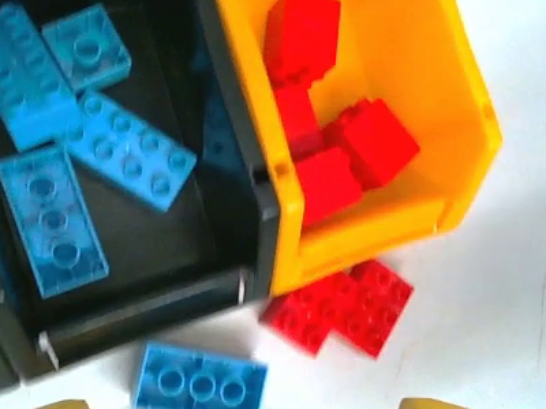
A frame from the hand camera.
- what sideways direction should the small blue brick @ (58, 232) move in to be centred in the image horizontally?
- right
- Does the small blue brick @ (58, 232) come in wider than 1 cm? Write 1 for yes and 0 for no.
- 1
